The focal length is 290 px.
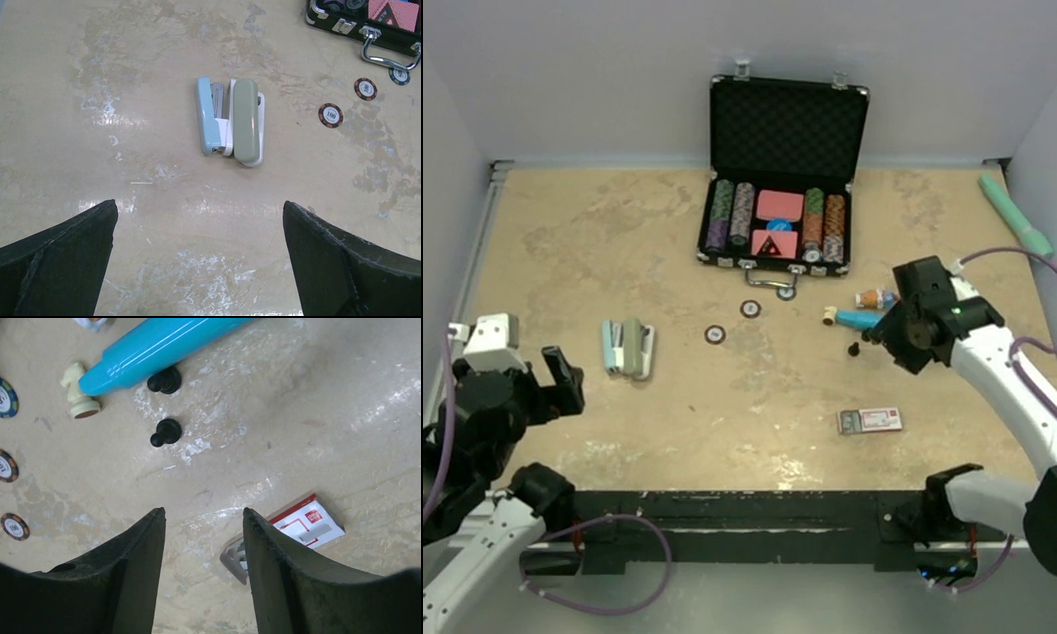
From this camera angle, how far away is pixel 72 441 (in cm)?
27.0

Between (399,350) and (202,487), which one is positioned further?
(202,487)

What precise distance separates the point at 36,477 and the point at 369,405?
0.32 metres

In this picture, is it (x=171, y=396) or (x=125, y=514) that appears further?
(x=125, y=514)

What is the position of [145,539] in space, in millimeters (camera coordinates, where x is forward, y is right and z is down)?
(100, -23, 22)

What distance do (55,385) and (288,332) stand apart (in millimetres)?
197

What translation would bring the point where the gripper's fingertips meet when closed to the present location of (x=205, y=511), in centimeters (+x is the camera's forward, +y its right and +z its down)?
(11.8, 0.0, 0.5)

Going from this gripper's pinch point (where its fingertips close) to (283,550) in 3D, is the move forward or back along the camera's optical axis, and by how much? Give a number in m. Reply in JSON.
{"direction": "back", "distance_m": 0.058}

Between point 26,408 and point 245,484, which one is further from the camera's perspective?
point 26,408

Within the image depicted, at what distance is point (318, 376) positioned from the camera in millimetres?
196

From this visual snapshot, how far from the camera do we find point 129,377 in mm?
200

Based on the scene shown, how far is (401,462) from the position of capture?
0.676 ft

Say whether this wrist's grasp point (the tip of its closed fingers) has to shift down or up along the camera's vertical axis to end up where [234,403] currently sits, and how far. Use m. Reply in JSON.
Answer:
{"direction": "up", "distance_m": 0.083}

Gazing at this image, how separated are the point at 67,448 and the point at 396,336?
0.28m

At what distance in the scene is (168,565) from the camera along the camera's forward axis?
12.17 inches

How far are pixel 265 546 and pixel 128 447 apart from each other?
0.19 metres

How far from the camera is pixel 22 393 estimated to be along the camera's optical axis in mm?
260

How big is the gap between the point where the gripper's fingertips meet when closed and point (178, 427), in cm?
11.1

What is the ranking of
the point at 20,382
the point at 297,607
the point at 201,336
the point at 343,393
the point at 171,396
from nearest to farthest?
the point at 297,607
the point at 201,336
the point at 343,393
the point at 171,396
the point at 20,382

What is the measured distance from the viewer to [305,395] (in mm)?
203

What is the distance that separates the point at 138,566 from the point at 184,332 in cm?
14.4

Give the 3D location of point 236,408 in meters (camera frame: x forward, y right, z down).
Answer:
(0.218, 0.020, -0.052)

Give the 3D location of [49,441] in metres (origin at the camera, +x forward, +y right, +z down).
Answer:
(0.277, -0.159, -0.034)

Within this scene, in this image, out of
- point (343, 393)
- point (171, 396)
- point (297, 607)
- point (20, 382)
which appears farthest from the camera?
point (20, 382)

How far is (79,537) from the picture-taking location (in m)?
0.33

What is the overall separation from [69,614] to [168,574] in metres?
0.28

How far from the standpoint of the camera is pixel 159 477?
0.26 m
